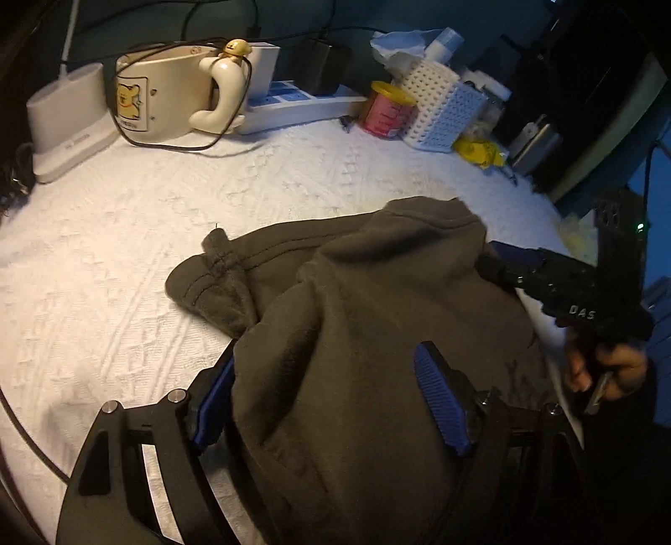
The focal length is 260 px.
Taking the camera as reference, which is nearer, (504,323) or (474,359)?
(474,359)

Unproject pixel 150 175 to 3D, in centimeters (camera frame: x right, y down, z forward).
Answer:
(-13.8, -7.5, 14.1)

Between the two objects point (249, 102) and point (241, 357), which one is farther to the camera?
point (249, 102)

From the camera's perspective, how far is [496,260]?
18.0 cm

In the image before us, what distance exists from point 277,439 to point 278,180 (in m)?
0.169

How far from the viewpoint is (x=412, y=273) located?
0.160 m

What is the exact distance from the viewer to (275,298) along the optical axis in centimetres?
12.0

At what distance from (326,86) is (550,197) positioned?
0.640 meters

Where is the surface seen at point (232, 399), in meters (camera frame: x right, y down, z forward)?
(-0.040, 0.046, 0.083)

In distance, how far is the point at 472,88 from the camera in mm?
223

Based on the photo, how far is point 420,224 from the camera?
163mm

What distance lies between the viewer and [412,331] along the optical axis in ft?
0.461

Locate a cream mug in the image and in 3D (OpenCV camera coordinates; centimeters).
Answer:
[168,101], at (-13.5, -14.1, 13.6)

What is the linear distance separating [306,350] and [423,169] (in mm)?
247

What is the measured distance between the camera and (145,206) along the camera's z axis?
0.129 meters

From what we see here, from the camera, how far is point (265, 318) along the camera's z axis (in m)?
0.110

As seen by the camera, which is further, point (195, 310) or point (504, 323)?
point (504, 323)

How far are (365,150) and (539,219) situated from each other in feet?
1.208

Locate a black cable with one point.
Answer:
[185, 148]

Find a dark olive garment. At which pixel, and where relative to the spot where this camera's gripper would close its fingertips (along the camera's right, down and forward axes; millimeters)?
[378,319], offset (22, -12, 5)
